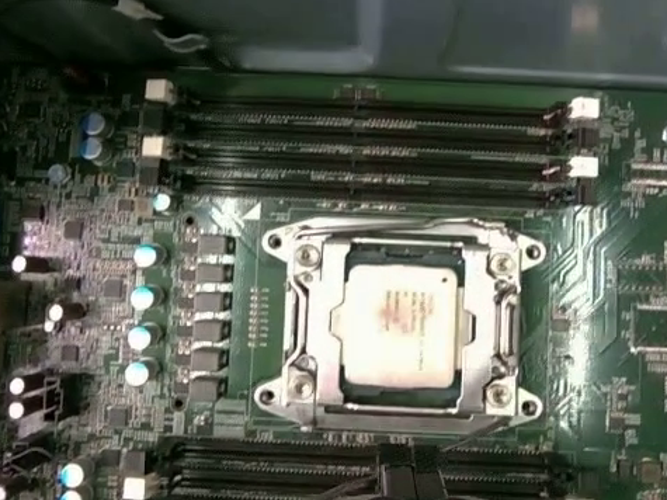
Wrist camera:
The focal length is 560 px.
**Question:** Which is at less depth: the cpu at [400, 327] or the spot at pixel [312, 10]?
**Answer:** The spot at pixel [312, 10].

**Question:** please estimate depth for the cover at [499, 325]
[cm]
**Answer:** 19.3 centimetres.

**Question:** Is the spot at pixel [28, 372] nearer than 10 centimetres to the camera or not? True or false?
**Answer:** False.

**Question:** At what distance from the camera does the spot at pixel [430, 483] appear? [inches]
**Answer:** 4.9 inches.

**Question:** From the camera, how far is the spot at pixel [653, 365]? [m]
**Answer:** 0.196 metres.

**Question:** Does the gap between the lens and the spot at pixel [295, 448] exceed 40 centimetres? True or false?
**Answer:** False.

